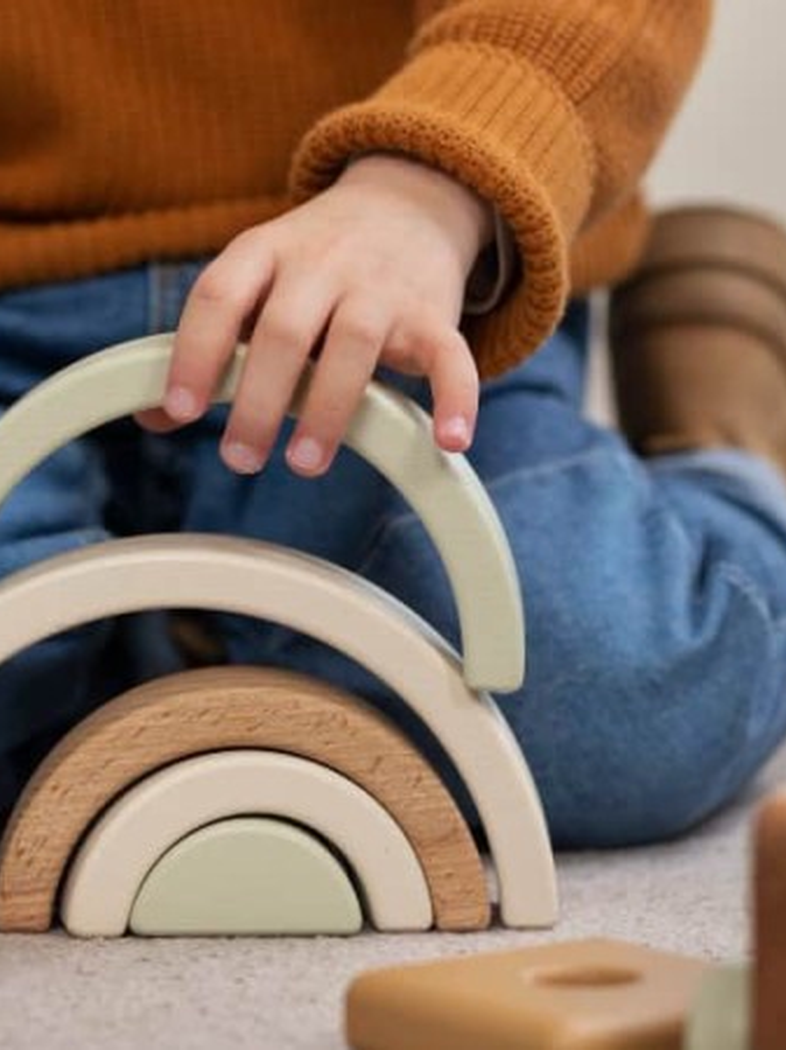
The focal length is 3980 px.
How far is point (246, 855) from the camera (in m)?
0.872
